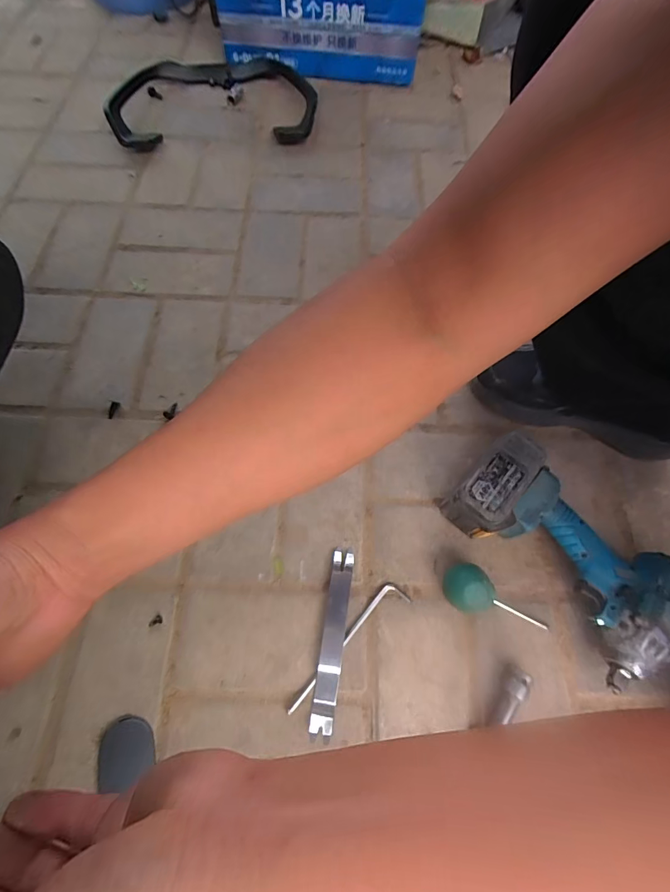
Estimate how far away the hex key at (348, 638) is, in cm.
39.8
